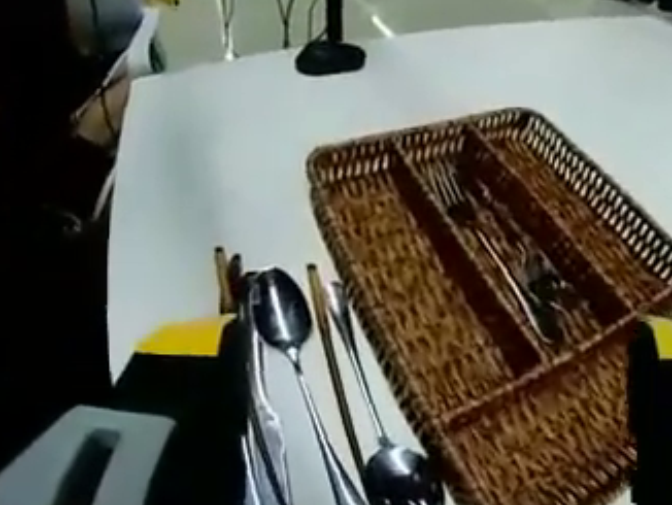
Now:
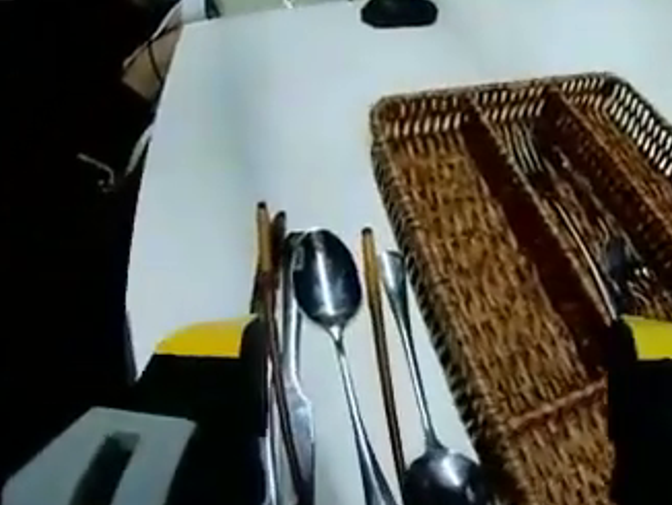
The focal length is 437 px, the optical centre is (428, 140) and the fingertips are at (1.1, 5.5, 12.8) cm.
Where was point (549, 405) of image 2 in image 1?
[476, 401]
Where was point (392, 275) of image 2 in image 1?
[336, 302]
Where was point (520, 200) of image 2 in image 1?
[441, 231]
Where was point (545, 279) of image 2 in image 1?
[469, 297]
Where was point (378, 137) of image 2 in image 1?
[315, 182]
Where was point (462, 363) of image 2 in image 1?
[399, 371]
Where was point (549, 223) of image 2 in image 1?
[467, 249]
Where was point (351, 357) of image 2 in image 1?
[307, 375]
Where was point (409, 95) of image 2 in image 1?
[340, 144]
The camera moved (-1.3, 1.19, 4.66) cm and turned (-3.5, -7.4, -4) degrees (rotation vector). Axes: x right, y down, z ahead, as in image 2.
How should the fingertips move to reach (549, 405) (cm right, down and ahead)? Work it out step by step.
Match in image 1: (476, 401)
Lens distortion: too large to triangulate
Estimated depth ~ 17.5 cm
Right of the camera ~ 5.8 cm
Down from the camera ~ 12.7 cm
Offset = (right, down, depth) - fingertips = (5.8, 12.7, 17.5) - (1.1, 5.5, 12.8) = (4.7, 7.2, 4.7) cm
Between the fingers? no
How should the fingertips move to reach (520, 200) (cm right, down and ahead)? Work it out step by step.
Match in image 1: (441, 231)
Lens distortion: small
With the camera's turn undone = (441, 231) rotated by (3.5, 7.4, 4) degrees = (492, 207)
Disparity in x = 492 - 520 = -28 px
Pixels from centre = 492 - 428 = 64 px
Depth = (focal length * move right - pixels from centre * move ahead) / disparity = (437 * (-1.3) - 64 * 4.66) / (-28) = (-568.1 - 298.24) / (-28) = -866.34 / (-28) = 30.9 cm
Right of the camera ~ 6.7 cm
Down from the camera ~ 4.4 cm
Offset = (right, down, depth) - fingertips = (6.7, 4.4, 30.9) - (1.1, 5.5, 12.8) = (5.6, -1.1, 18.1) cm
Between the fingers? no
